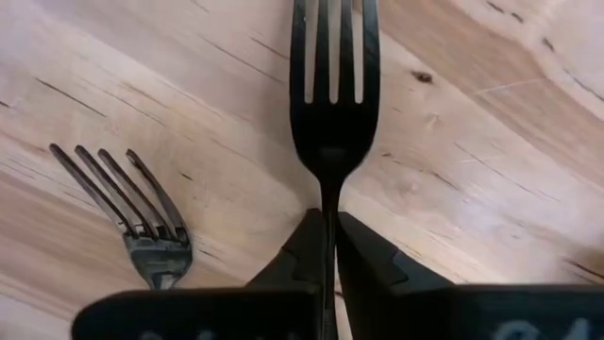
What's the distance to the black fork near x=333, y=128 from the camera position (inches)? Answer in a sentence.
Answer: The distance between the lens and the black fork near x=333, y=128 is 3.3 inches.
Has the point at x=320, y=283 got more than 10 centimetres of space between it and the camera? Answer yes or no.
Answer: no
